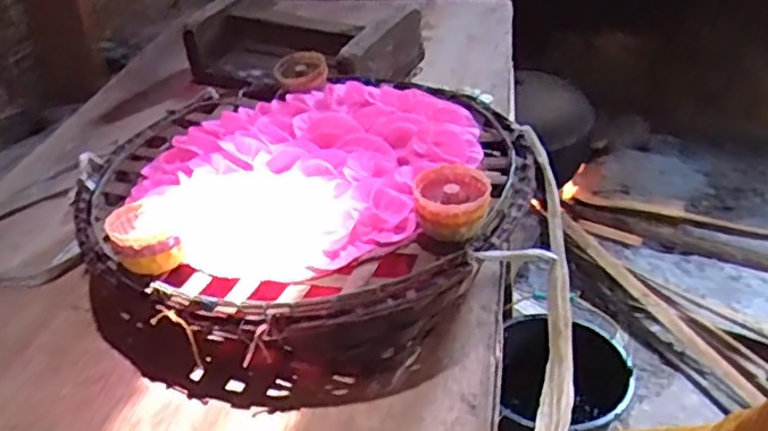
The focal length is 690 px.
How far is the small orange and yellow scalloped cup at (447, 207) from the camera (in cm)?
57.8
